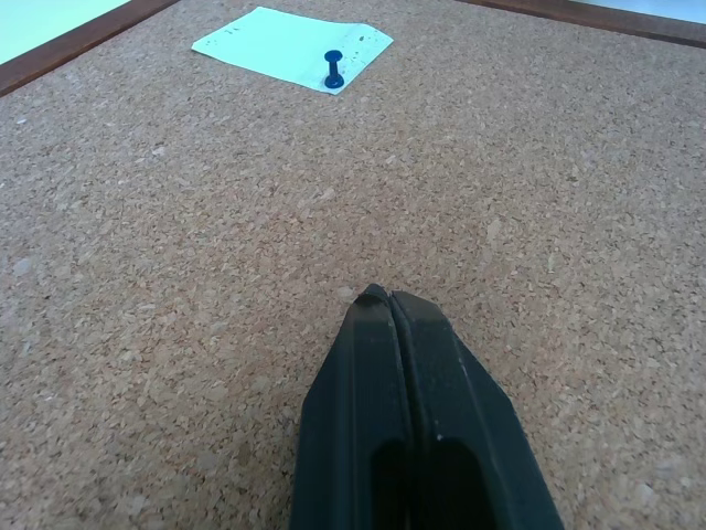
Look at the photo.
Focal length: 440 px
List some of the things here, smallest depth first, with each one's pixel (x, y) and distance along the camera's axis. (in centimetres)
cork board: [186, 237]; 12.2 cm
blue push pin: [334, 80]; 16.8 cm
light green paper: [277, 44]; 18.9 cm

